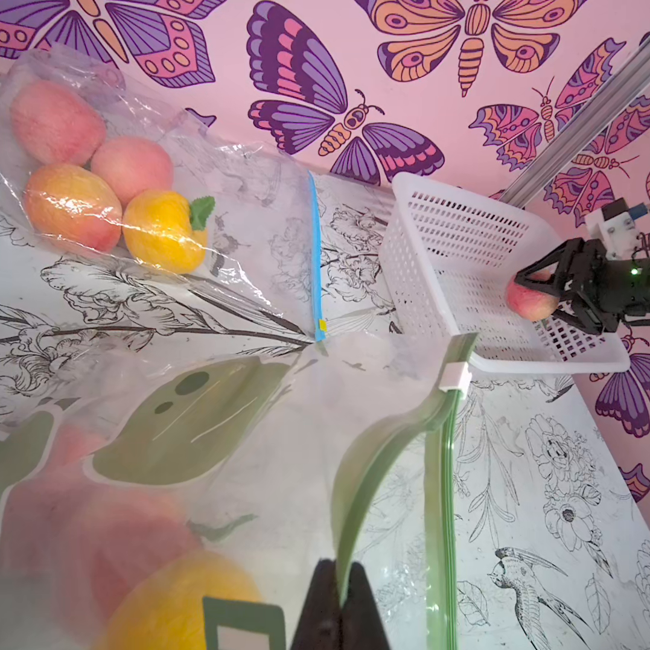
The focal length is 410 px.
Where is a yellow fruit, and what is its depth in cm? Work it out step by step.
Location: (157, 215)
Edge pixels: (127, 246), (190, 223)
Apparent size = √((190 − 127)² + (246 − 223)²) = 67 px
True size ≈ 5.5 cm
Distance = focal length × true size ÷ apparent size = 410 × 5.5 ÷ 67 = 33.7 cm
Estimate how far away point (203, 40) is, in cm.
46.0
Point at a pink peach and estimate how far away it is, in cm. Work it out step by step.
Location: (57, 127)
Edge pixels: (30, 155), (77, 95)
Apparent size = √((77 − 30)² + (155 − 95)²) = 76 px
True size ≈ 6.5 cm
Distance = focal length × true size ÷ apparent size = 410 × 6.5 ÷ 76 = 35.1 cm
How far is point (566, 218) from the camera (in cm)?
74.5
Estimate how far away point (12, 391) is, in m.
0.294
